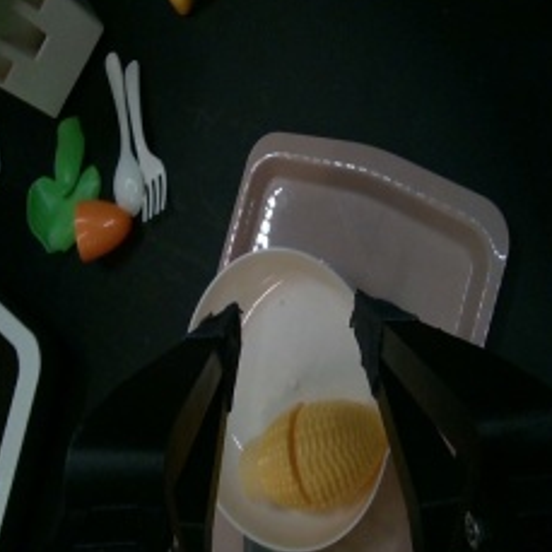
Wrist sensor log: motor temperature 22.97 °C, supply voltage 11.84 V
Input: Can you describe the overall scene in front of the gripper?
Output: A black gripper reaches over a dark surface, with its fingers on either side of a pale oval dish holding a yellow toy corn. The dish overlaps a pinkish tray. To the left are a small white fork and spoon, an orange toy carrot piece with green leaves, and parts of some white objects at the edges.
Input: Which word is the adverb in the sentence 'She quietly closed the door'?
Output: The adverb is 'quietly'.
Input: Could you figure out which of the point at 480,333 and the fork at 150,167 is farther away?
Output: I'd go with the fork at 150,167.
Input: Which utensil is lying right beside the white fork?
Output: a white spoon
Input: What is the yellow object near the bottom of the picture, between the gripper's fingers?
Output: It is a toy ear of corn with a groove across it.
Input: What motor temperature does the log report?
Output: The motor temperature is 22.97 °C.
